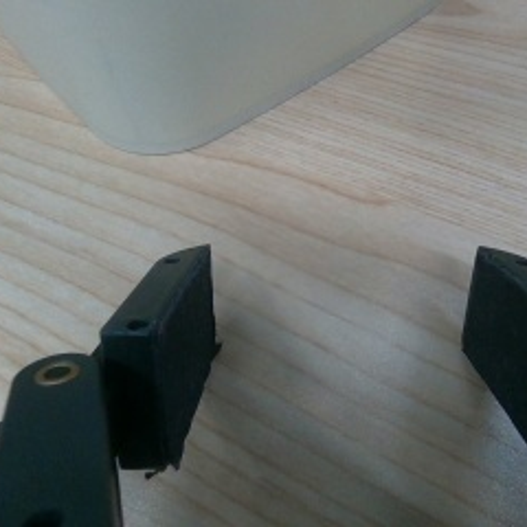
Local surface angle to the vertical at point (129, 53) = 2 deg
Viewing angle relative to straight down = 30 deg
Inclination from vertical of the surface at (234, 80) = 0 deg
